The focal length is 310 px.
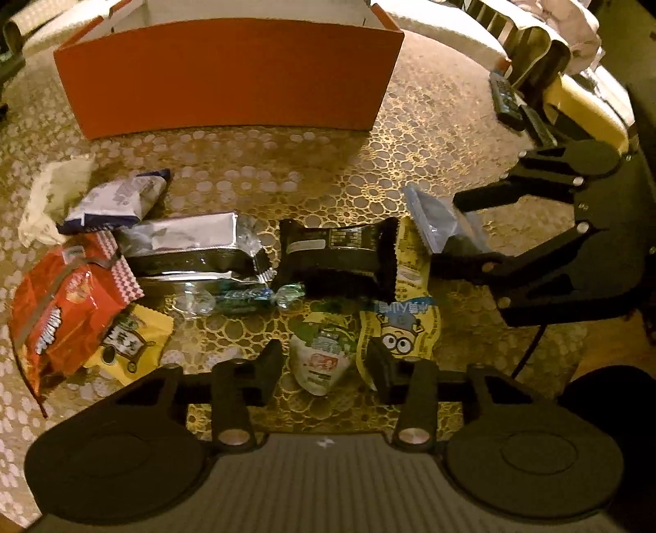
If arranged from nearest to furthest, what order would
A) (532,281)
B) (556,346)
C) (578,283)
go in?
(578,283), (532,281), (556,346)

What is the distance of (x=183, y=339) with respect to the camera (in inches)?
6.49

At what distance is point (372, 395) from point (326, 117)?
220 mm

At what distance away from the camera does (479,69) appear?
1.355ft

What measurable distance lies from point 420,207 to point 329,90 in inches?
4.65

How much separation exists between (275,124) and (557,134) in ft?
4.96

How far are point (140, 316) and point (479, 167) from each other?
12.65 inches

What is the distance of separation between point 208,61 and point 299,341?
0.662 ft

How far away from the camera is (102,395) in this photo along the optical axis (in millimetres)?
139

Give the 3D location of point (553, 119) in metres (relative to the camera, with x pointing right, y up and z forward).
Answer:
(0.998, 0.670, 0.929)

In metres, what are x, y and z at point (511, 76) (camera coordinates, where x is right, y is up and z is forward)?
(0.741, 0.782, 0.862)

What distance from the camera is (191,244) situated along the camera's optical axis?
0.17 metres

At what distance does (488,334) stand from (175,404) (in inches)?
8.02

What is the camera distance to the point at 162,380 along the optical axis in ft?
0.27

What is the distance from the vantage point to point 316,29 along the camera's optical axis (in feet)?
0.52

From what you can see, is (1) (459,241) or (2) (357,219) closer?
(1) (459,241)

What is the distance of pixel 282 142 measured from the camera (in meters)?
0.24

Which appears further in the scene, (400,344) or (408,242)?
(408,242)

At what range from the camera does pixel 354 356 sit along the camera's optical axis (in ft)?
0.54

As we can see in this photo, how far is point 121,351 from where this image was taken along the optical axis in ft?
0.43

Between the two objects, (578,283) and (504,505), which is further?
(578,283)

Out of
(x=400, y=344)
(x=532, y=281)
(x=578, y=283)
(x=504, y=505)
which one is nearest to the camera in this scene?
(x=504, y=505)

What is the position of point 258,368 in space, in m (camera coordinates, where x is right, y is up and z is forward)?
(-0.022, -0.032, 0.098)
